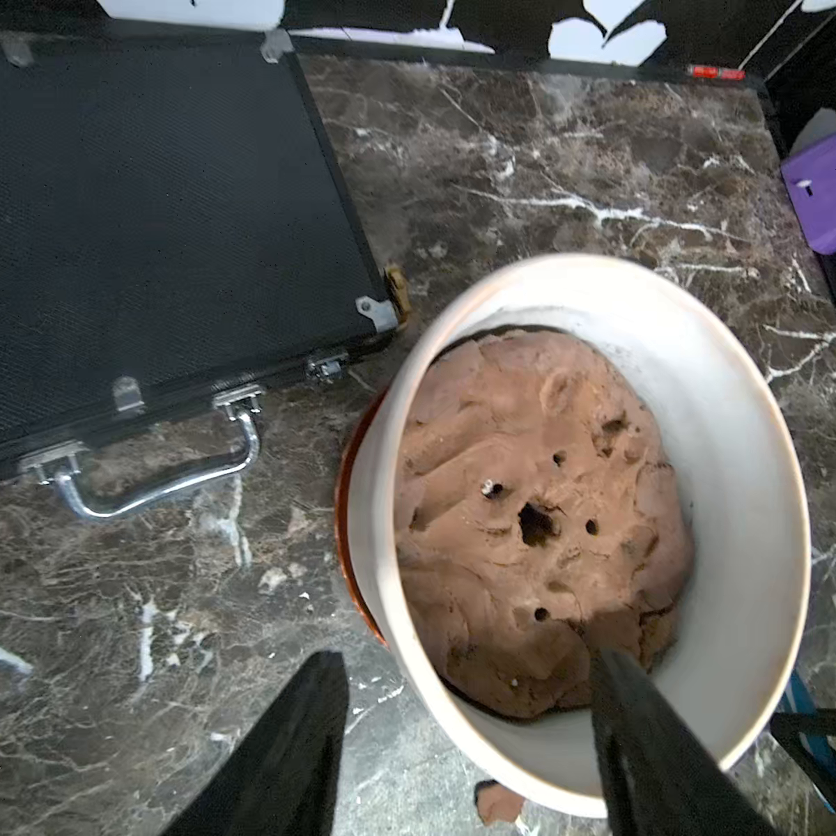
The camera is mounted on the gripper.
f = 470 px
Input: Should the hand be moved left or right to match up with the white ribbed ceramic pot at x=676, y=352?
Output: Right.
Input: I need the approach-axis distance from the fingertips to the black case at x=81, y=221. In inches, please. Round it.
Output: 8 in.
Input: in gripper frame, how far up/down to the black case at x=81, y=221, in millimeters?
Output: 57 mm up.
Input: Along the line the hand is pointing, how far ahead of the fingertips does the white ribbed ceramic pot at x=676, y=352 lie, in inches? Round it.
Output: 7 in.
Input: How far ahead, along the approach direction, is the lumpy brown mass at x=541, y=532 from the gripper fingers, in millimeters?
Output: 123 mm.
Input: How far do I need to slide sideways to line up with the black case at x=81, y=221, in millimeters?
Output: 204 mm left.
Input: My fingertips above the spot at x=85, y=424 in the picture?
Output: No.
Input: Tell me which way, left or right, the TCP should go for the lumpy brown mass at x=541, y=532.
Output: Right.
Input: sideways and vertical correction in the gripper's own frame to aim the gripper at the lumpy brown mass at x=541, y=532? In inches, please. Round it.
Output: 2 in right, 3 in down.
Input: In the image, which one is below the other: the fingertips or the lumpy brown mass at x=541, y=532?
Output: The fingertips.
